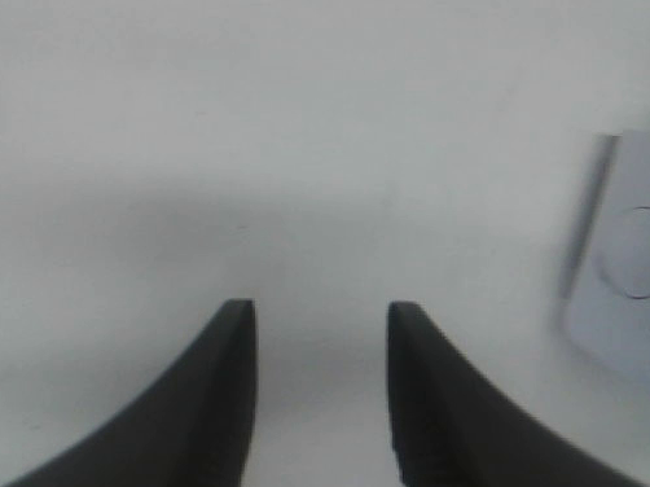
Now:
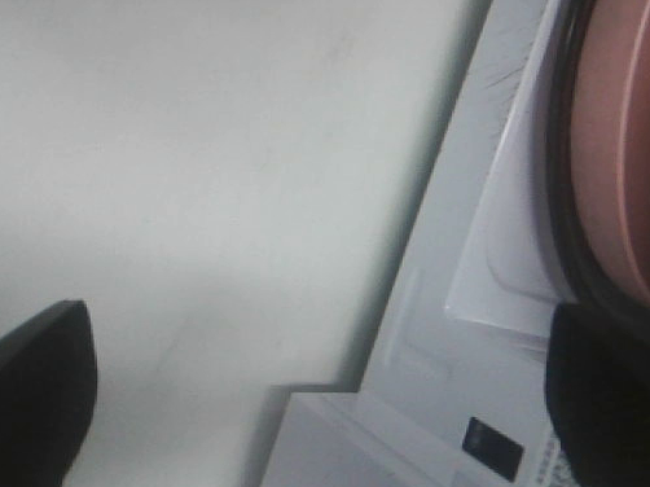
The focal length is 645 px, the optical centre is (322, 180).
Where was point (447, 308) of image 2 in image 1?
out of view
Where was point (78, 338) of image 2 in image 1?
on the gripper
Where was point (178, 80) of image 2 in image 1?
out of view
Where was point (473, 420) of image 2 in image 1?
out of view
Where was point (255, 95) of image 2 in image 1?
out of view
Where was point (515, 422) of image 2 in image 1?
out of view
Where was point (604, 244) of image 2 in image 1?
out of view
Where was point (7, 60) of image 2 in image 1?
out of view
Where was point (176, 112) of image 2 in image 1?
out of view
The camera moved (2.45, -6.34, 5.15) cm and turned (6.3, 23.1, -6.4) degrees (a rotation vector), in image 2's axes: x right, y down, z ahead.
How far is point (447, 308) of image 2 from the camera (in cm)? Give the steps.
Same point in image 1: out of view, so can't triangulate
Depth by eye ≈ 22.1 cm
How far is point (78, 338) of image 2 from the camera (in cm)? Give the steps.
Same point in image 1: it moves with the camera, so can't triangulate
Depth by eye ≈ 11.0 cm
